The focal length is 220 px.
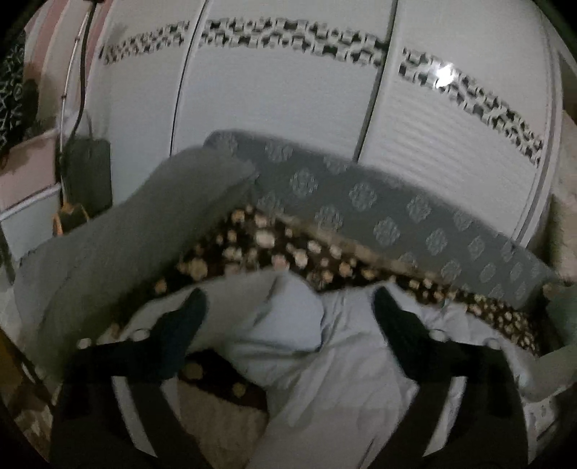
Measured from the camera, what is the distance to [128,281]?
0.29 m

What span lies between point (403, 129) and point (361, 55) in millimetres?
353

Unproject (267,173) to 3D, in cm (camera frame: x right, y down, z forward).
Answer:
(-6.7, -17.7, 67.1)

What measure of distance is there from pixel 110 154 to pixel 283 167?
1411 millimetres

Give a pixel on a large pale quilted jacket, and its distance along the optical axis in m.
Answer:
(335, 364), 0.255 m

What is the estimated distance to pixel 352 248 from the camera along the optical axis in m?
0.62

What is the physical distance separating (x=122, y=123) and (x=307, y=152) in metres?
1.30

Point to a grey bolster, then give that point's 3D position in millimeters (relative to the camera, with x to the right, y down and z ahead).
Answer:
[144, 231], at (-288, 0, 378)

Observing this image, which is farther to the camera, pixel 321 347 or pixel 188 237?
pixel 188 237

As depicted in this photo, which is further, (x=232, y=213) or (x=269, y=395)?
(x=232, y=213)

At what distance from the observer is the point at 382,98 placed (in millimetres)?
696

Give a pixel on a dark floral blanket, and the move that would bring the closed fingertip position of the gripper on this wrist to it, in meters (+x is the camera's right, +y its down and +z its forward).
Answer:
(274, 249), offset (-0.035, 0.008, 0.388)

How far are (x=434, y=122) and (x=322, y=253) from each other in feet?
2.30

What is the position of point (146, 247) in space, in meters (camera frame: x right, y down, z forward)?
(-0.268, 0.031, 0.355)

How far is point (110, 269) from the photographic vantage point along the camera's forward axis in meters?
0.29

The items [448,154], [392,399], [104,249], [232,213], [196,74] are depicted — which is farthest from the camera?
[196,74]

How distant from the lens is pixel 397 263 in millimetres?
617

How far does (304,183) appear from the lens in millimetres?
654

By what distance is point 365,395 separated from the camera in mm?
224

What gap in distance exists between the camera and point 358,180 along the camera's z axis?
2.046 ft

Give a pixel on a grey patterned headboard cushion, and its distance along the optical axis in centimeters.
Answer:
(396, 224), 61.7 centimeters
